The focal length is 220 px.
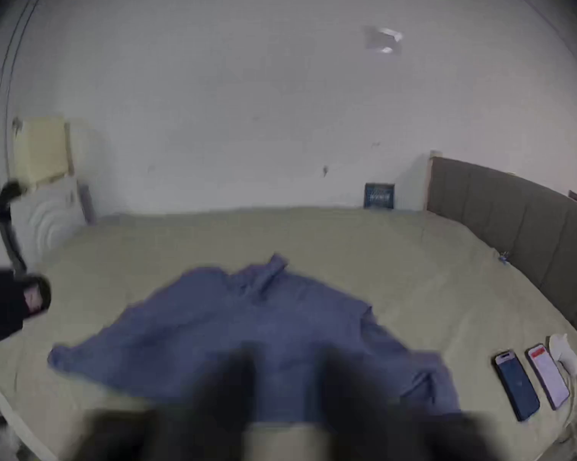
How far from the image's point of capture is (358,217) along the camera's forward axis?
91.5 cm

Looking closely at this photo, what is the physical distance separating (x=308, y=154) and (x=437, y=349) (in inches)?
38.89

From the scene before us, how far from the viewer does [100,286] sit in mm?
433

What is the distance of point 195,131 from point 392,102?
1.035m

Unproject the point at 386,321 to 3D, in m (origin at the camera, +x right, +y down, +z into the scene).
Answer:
(0.184, 0.167, 0.353)

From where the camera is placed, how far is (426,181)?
1066 mm

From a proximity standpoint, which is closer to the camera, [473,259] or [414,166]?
[473,259]

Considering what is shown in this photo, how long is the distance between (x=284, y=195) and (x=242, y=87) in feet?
1.995

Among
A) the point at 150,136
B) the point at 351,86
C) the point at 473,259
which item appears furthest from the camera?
the point at 150,136

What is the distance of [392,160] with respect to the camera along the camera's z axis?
3.451ft

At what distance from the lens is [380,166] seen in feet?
3.502

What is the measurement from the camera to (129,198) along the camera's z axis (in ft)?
3.716

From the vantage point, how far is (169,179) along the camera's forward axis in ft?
3.592

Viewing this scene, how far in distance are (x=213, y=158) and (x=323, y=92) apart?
64.9 centimetres

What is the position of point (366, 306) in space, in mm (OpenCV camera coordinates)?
(146, 140, 371)

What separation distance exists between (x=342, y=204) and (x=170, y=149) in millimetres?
995

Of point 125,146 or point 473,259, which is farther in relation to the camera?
point 125,146

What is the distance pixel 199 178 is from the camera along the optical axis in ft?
3.602

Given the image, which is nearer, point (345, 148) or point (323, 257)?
point (323, 257)

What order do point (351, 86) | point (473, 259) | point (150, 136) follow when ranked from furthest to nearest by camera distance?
point (150, 136), point (351, 86), point (473, 259)

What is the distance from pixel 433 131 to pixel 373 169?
45.5 centimetres

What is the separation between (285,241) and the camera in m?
0.687

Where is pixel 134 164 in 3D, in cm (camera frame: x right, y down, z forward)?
(-91.4, -41.6, 105.6)
